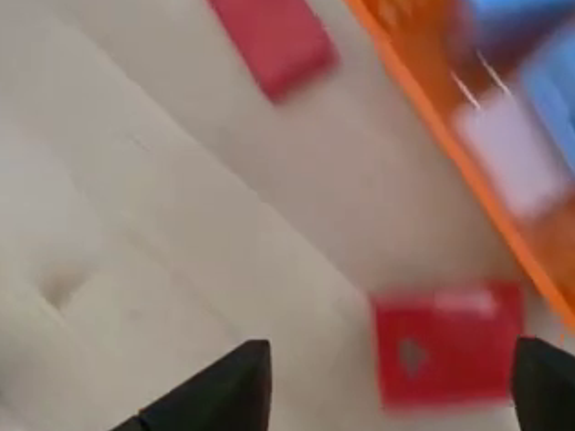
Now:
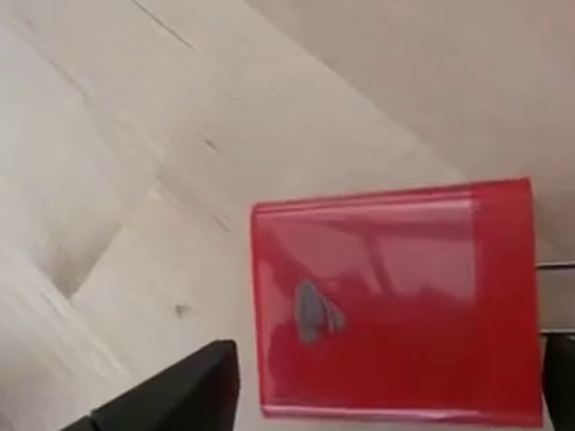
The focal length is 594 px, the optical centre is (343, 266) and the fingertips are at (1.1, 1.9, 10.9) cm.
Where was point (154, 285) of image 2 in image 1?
[121, 300]
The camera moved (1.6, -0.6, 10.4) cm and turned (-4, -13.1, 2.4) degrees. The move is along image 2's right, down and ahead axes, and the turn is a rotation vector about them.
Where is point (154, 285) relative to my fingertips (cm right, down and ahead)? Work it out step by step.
Match in image 1: (121, 300)
Lens distortion: small
Without the rotation = (121, 300) rotated by (4, 13.1, -2.4) degrees = (267, 264)
Shift in x = 267 − 154 = 113 px
Pixels from centre = 267 − 343 = -76 px
Depth = (focal length × move right − pixels from centre × move ahead) ÷ shift = (594 × 1.6 − (-76) × 10.4) ÷ 113 = (950.4 − (-790.4)) ÷ 113 = 1740.8 ÷ 113 = 15.4 cm
Right of the camera = (x − centre x) × depth ÷ focal length = (154 − 343) × 15.4 ÷ 594 = -4.9 cm
Down from the camera = (y − centre y) × depth ÷ focal length = (285 − 266) × 15.4 ÷ 594 = 0.5 cm
From the fingertips = (right, down, depth) − fingertips = (-4.9, 0.5, 15.4) − (1.1, 1.9, 10.9) = (-6.0, -1.4, 4.5) cm
Would the fingertips close on that exact spot? no
